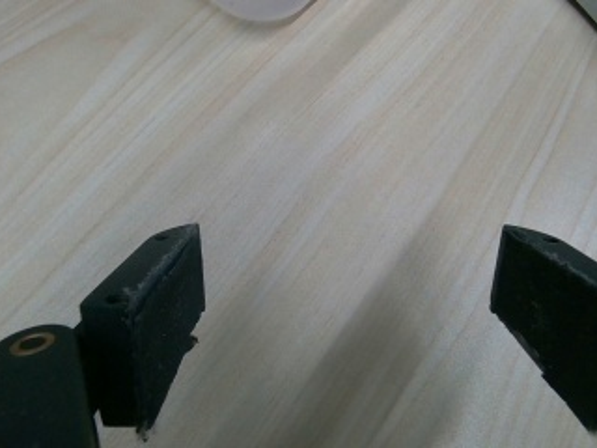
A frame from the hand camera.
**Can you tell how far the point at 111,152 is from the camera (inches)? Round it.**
6 inches.

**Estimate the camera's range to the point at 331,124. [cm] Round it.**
15 centimetres.

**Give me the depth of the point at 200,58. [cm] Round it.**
16 centimetres.

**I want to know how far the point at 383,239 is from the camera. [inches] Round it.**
5 inches.

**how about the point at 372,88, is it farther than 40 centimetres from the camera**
No.

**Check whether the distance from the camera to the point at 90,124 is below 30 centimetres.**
Yes.

